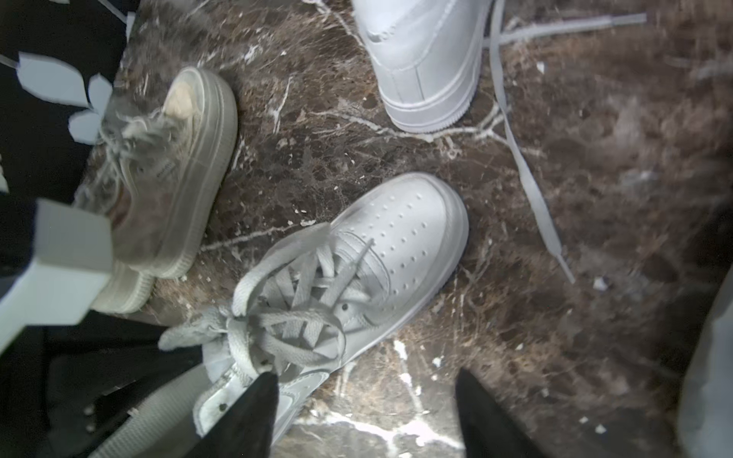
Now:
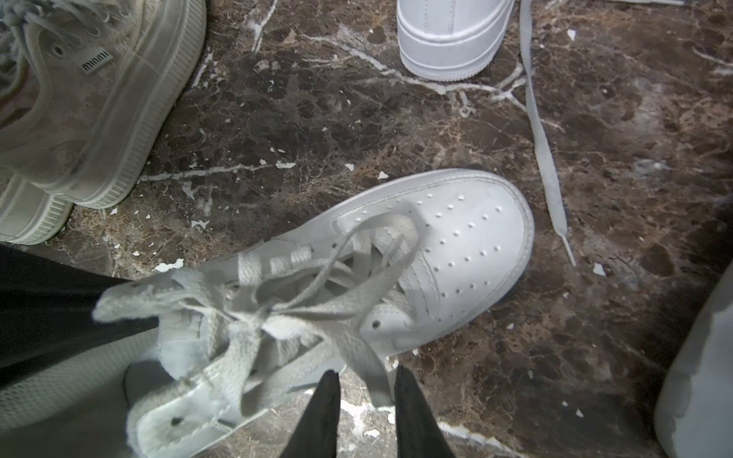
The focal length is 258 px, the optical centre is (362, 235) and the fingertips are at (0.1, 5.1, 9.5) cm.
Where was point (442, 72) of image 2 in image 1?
[427, 123]
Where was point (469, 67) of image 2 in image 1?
[450, 116]
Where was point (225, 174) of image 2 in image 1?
[262, 237]
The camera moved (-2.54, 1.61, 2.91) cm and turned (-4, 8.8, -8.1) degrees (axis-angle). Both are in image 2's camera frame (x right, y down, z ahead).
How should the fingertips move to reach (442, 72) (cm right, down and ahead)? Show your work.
Same point in image 1: (427, 123)
Lens distortion: small
Without the rotation = (427, 123) rotated by (4, -8.8, 8.1) degrees = (404, 113)
Parallax in y = 113 - 72 = 41 px
Pixels from centre = 113 - 235 = -122 px
Depth = (focal length * move down - pixels from centre * move ahead) / parallax = (258 * 1.61 - (-122) * 2.91) / 41 = (415.38 - (-355.02)) / 41 = 770.4 / 41 = 18.8 cm
Right of the camera: about 5.9 cm
Down from the camera: about -11.1 cm
Offset = (right, down, depth) - fingertips = (5.9, -11.1, 18.8) - (0.1, 5.1, 9.5) = (5.8, -16.2, 9.3) cm
Is that point where the fingertips would close? no
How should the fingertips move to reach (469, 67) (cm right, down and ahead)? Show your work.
Same point in image 1: (450, 116)
Lens distortion: small
Without the rotation = (450, 116) rotated by (4, -8.8, 8.1) degrees = (427, 110)
Parallax in y = 110 - 67 = 43 px
Pixels from centre = 110 - 235 = -125 px
Depth = (focal length * move down - pixels from centre * move ahead) / parallax = (258 * 1.61 - (-125) * 2.91) / 43 = (415.38 - (-363.75)) / 43 = 779.13 / 43 = 18.1 cm
Right of the camera: about 7.6 cm
Down from the camera: about -11.0 cm
Offset = (right, down, depth) - fingertips = (7.6, -11.0, 18.1) - (0.1, 5.1, 9.5) = (7.5, -16.1, 8.6) cm
Is that point where the fingertips would close? no
